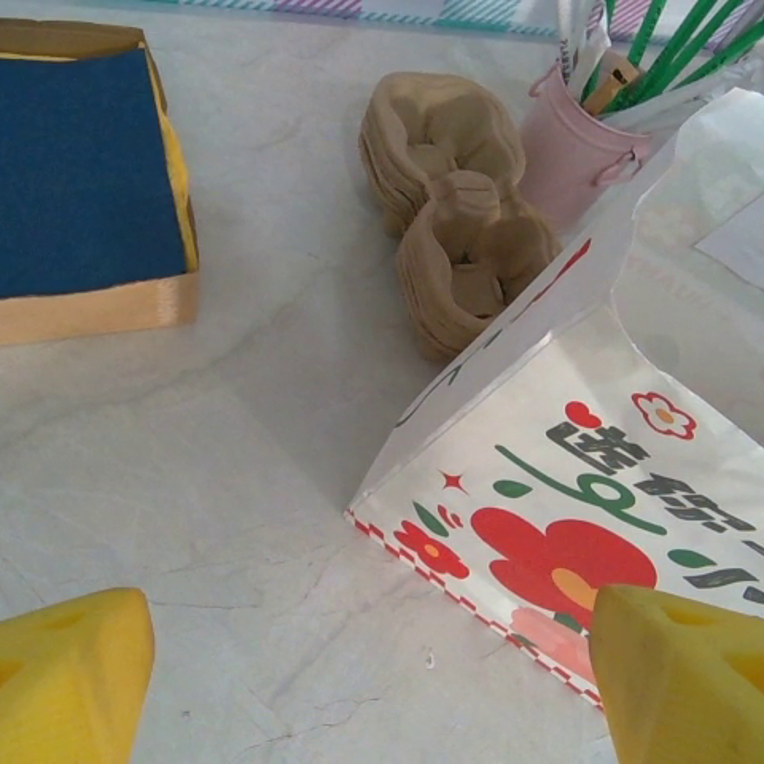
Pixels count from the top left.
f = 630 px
**Q: lateral offset of the brown pulp cup carrier at [443, 159] from the end effector's fingertips. (in cm) Answer in a sentence.**
To be in line with the brown pulp cup carrier at [443, 159], the fingertips should slide 6.0 centimeters to the right.

**What lateral correction lines the TCP up with the bag at [556, 470]? (in cm) Answer in a sentence.**
Centering the tool tip on the bag at [556, 470] calls for a sideways translation of 6.5 centimeters to the right.

**What's the camera's distance to the brown pulp cup carrier at [443, 159]? (in cm) Answer in a sentence.**
The brown pulp cup carrier at [443, 159] has a depth from the camera of 47.7 centimeters.

